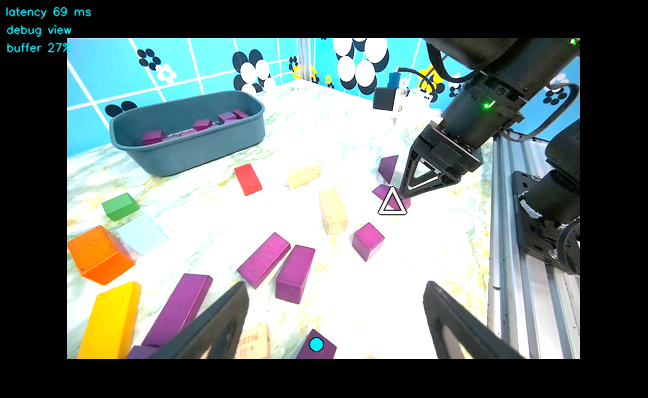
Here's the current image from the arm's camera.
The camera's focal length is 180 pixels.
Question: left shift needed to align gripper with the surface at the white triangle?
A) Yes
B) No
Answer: B

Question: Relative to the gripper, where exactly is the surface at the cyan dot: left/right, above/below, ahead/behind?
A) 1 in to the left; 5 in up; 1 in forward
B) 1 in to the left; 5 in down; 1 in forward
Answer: B

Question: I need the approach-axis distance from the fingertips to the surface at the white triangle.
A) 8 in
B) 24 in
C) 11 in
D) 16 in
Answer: A

